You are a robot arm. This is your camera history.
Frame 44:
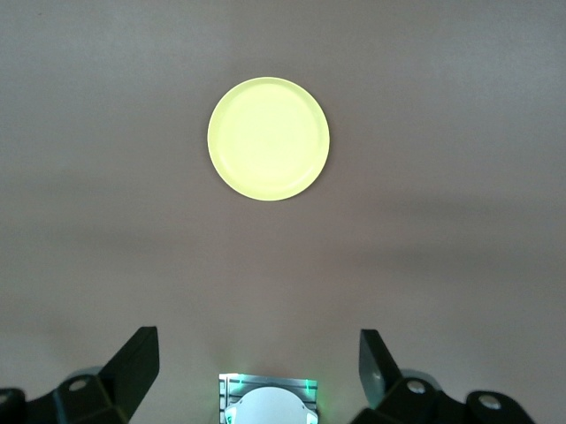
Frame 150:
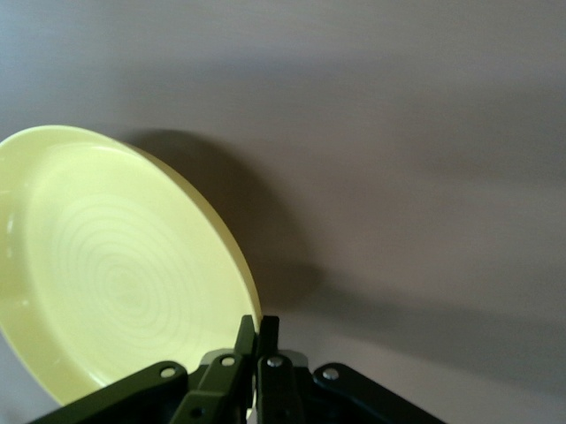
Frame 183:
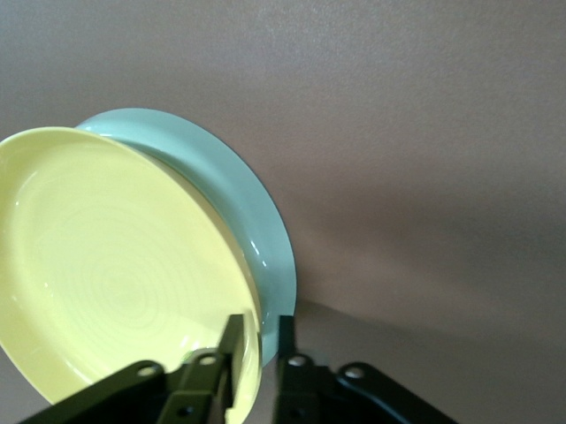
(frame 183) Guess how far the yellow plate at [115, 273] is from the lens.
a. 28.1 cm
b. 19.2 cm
b
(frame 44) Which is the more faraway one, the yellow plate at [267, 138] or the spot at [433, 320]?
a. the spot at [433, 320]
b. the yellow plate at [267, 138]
a
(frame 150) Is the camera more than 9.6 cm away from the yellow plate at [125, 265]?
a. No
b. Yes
b
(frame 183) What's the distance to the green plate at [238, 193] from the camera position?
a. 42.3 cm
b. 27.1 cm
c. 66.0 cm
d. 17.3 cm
d
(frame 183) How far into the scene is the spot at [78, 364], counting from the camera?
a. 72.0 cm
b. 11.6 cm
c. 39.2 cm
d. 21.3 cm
d
